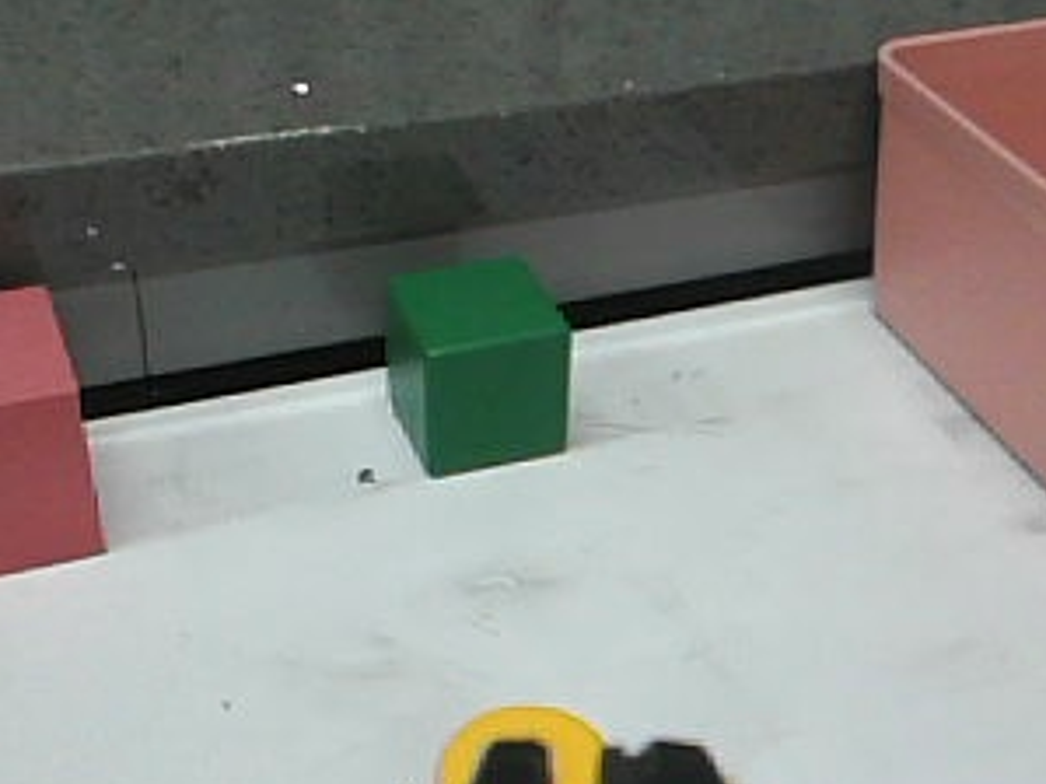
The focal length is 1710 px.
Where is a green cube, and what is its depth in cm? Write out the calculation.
Pixel: (477, 334)
Endpoints: (464, 268), (496, 465)
Span in the image = sqrt((496 - 464)**2 + (465 - 268)**2) = 200 px
Real span ~ 6.5 cm
Distance from the camera = focal length * real span / span in the image = 1710 * 6.5 / 200 = 55.6 cm
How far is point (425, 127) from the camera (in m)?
0.555
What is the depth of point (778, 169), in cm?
62.1
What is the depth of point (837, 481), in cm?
56.6
